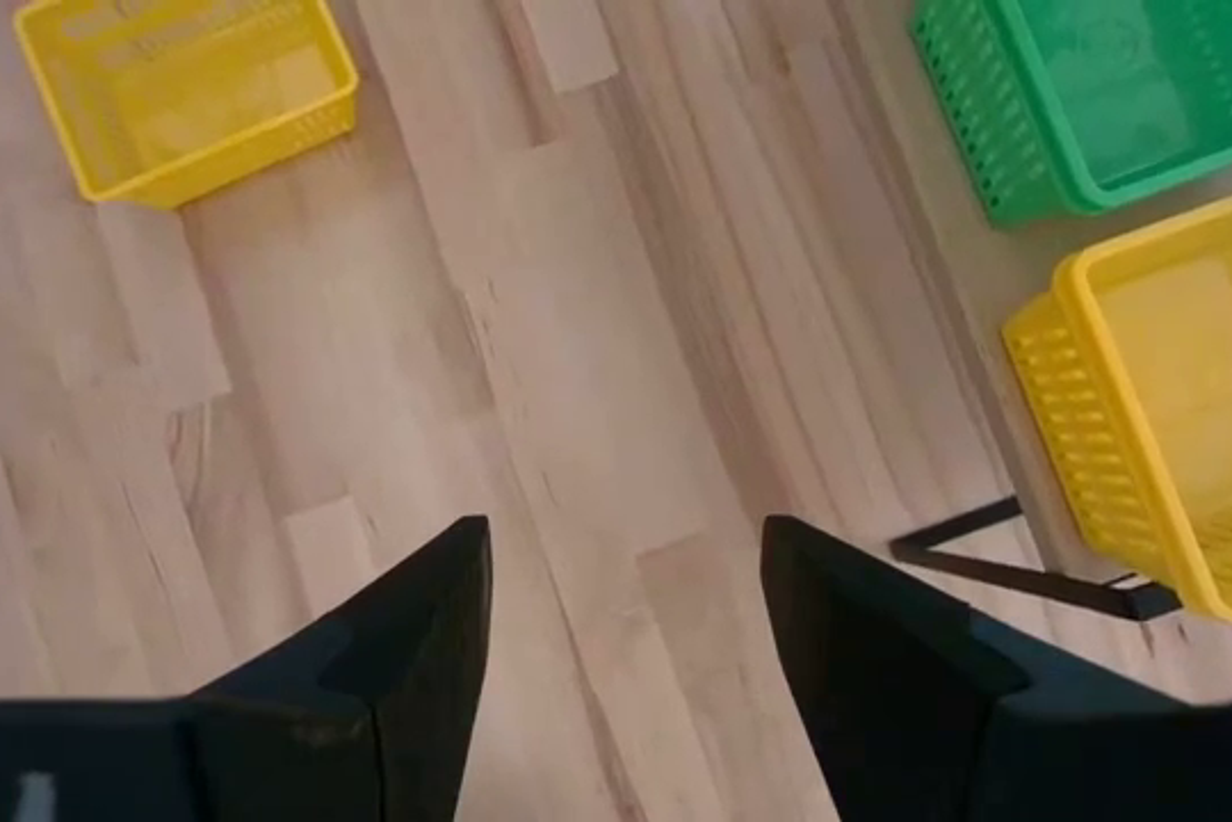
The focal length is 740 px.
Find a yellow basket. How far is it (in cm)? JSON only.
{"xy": [195, 87], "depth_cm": 43.5}
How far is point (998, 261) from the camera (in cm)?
27.6
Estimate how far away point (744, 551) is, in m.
0.416
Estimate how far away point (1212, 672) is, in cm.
41.0
